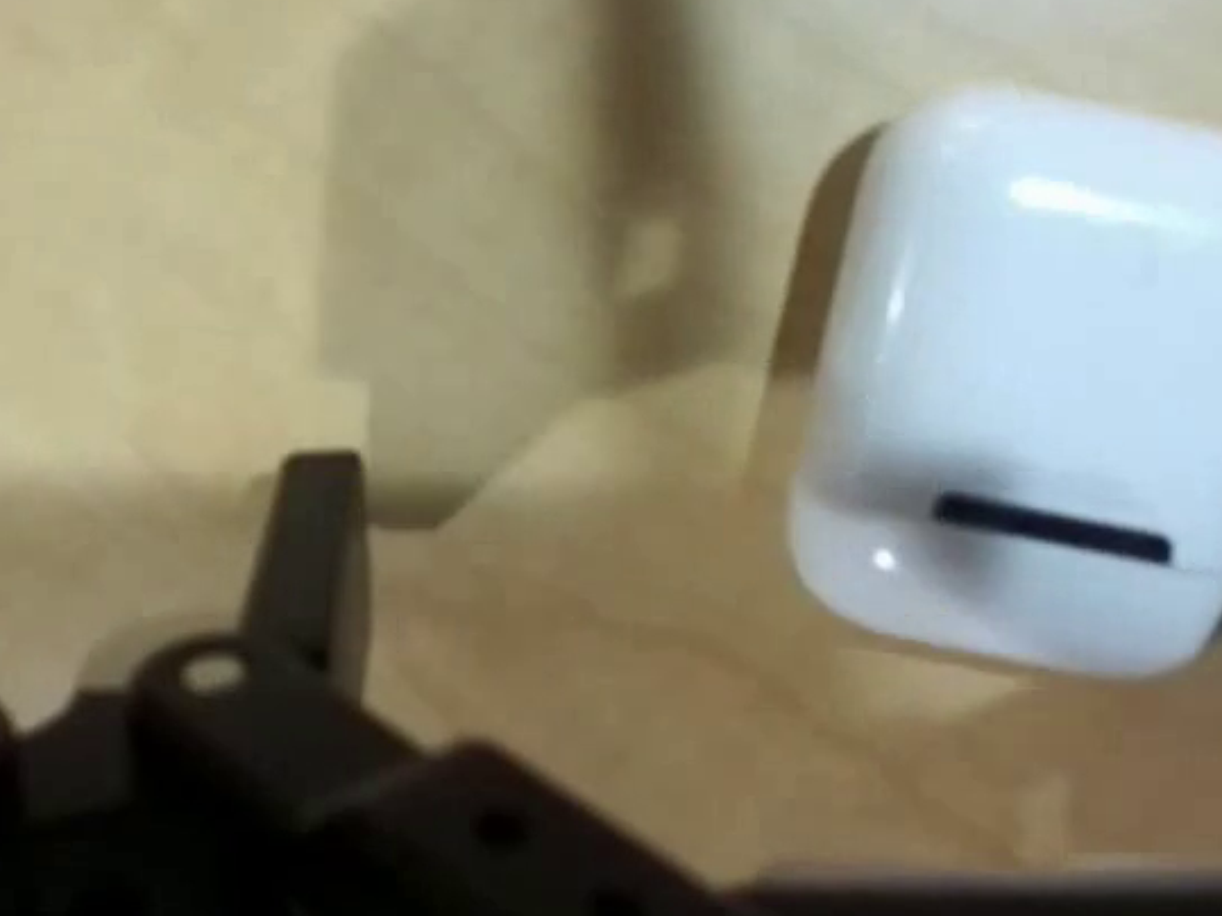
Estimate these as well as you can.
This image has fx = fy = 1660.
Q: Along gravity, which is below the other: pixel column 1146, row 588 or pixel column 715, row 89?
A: Pixel column 715, row 89.
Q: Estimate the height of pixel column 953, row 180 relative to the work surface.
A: About 2.0 cm.
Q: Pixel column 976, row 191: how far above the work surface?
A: About 2.1 cm.
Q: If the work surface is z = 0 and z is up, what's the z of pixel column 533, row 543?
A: About 0.0 cm.
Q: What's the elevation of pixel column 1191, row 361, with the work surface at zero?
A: About 2.2 cm.
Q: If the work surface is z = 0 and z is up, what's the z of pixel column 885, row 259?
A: About 1.9 cm.
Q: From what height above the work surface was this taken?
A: About 16.9 cm.
